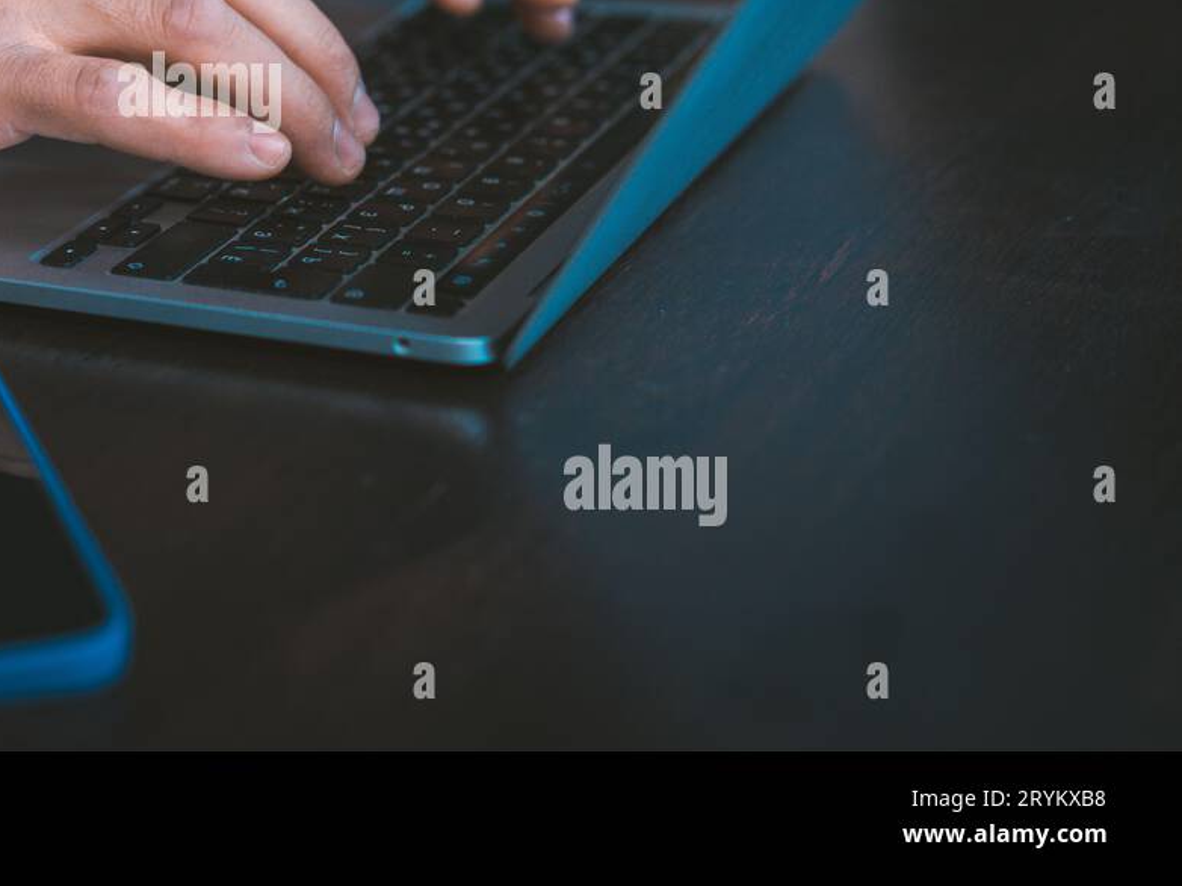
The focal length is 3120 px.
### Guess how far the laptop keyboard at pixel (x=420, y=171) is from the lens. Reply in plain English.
Estimated at 732 mm.

